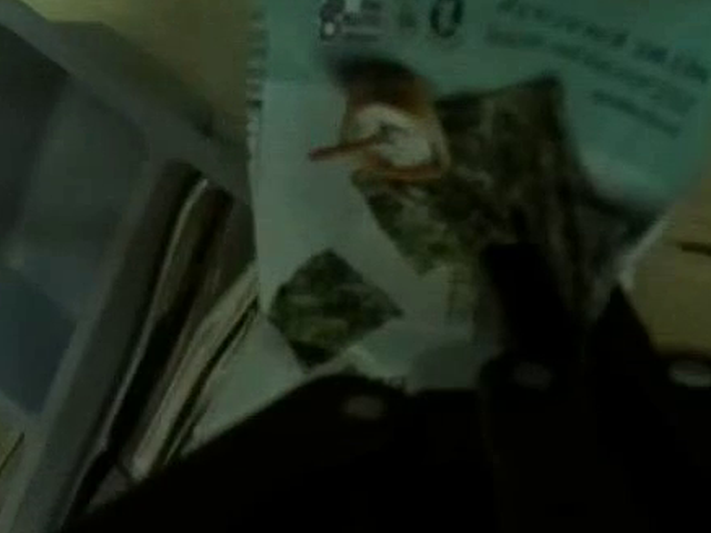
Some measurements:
In three-dimensional space, how far apart are the sachet @ x=466, y=151 and pixel x=217, y=47? Roughly is fine.
Answer: 20 centimeters
Would pixel x=472, y=278 be farther from the viewpoint than pixel x=111, y=166? Return a boolean.
Answer: false
Distance of pixel x=394, y=208 relative to pixel x=111, y=166? Roughly is fine.
Answer: 22 centimeters
Can you tell how far the sachet @ x=466, y=151 is from the camera? Roughly is fine.
Answer: 15 centimeters
Is it pixel x=514, y=69 or pixel x=166, y=95 that's closer to the camera?
Answer: pixel x=514, y=69
From the camera's point of view, which is nearer: pixel x=217, y=47 or pixel x=433, y=298?
Answer: pixel x=433, y=298
the depth at pixel x=394, y=208? Roughly is fine.
Answer: 16 centimeters
